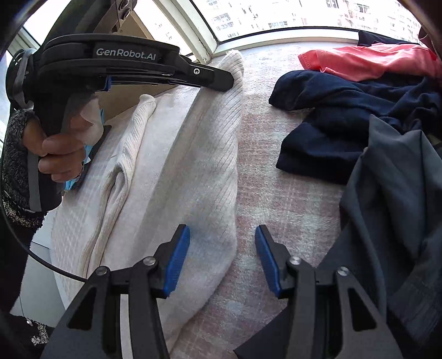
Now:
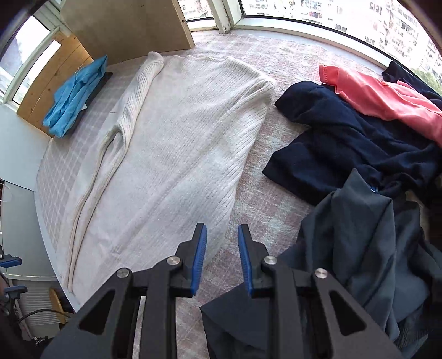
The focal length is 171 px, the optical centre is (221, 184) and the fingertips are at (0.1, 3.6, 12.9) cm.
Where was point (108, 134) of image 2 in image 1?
[110, 175]
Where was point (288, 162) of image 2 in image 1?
[299, 143]
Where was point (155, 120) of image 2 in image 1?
[154, 153]
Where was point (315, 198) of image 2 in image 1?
[344, 174]
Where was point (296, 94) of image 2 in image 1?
[284, 83]
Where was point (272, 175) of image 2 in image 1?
[287, 164]
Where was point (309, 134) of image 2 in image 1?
[312, 115]
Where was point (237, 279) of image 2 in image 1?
[278, 304]
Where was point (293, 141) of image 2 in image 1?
[298, 126]
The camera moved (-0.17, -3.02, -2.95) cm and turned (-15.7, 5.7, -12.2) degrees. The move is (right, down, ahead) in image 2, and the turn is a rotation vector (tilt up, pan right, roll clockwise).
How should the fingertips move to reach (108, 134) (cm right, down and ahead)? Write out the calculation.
Match in image 1: (110, 175)
Lens distortion: too large to triangulate
Depth by eye: about 22.1 cm
Right of the camera: about -18.3 cm
Down from the camera: about -8.0 cm
Offset = (right, down, depth) - fingertips = (-18.3, -8.0, 22.1) - (0.1, 3.6, 12.9) = (-18.4, -11.6, 9.2) cm
Between the fingers? no
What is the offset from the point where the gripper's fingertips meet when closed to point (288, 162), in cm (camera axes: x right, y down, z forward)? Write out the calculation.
Match in image 1: (299, 143)
Lens distortion: small
With the camera's turn undone = (299, 143) rotated by (15.7, -5.7, 12.2) degrees = (298, 110)
Disparity in y = 110 - 162 = -52 px
Pixels from centre = 110 - 184 = -74 px
Depth = (focal length * move down - pixels from centre * move ahead) / disparity = (171 * (-3.02) - (-74) * (-2.95)) / (-52) = (-516.42 - 218.3) / (-52) = -734.72 / (-52) = 14.1 cm
Right of the camera: about 5.9 cm
Down from the camera: about -2.0 cm
Offset = (right, down, depth) - fingertips = (5.9, -2.0, 14.1) - (0.1, 3.6, 12.9) = (5.8, -5.6, 1.2) cm
Between the fingers? no
